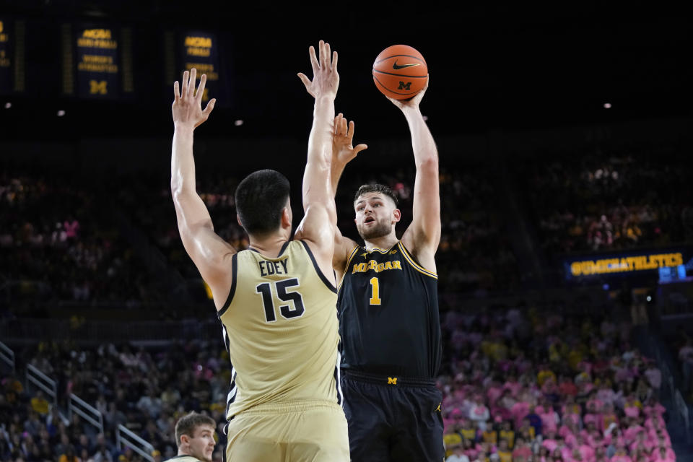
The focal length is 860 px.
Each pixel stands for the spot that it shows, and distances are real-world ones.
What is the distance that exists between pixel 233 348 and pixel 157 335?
1755cm

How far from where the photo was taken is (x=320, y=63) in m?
4.85

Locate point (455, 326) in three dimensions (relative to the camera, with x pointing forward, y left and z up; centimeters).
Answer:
(2123, -267, -235)

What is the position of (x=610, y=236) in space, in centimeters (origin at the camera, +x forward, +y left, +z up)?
(2475, -757, -16)

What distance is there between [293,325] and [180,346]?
16742 mm

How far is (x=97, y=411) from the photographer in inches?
644

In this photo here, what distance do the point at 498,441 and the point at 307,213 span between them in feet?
41.0

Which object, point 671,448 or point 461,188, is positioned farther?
point 461,188

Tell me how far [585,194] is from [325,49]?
23.2 metres

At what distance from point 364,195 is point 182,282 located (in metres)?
18.4

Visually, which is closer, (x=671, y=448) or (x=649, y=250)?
(x=671, y=448)

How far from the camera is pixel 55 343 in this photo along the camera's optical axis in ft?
62.2

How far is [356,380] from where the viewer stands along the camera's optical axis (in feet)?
17.9

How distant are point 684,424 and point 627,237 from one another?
840cm

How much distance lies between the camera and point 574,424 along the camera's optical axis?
15.3m

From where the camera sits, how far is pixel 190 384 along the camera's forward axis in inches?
703

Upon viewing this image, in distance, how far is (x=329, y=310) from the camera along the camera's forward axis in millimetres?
3963

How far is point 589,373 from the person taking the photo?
17953mm

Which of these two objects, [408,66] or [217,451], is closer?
[408,66]

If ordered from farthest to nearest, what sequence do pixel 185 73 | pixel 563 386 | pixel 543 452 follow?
pixel 563 386 > pixel 543 452 > pixel 185 73

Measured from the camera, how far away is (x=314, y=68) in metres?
4.93

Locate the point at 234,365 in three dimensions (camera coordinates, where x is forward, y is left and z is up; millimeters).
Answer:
(3984, 518, -621)

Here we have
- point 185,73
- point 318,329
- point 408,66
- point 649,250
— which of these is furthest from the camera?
point 649,250
